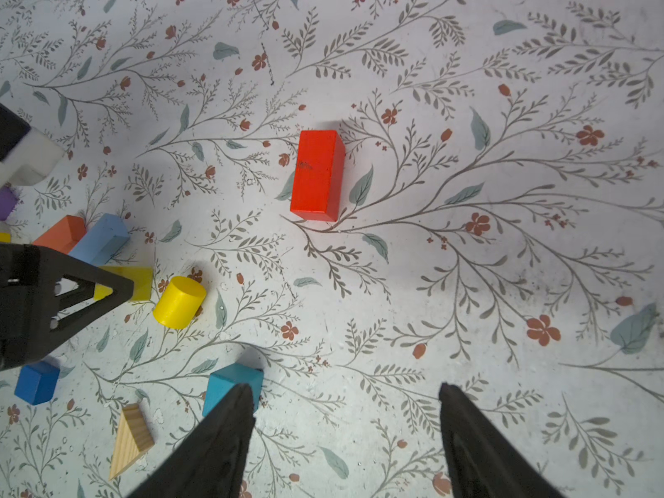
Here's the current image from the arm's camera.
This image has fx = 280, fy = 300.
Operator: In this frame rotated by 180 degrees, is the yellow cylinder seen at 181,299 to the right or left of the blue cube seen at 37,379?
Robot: Left
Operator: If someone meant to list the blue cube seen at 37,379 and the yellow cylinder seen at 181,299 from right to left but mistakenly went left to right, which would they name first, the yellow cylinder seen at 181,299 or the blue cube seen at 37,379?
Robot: The blue cube
